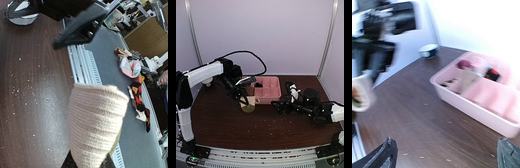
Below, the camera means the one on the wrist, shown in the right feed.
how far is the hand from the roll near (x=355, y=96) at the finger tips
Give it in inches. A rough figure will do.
About 4 in.
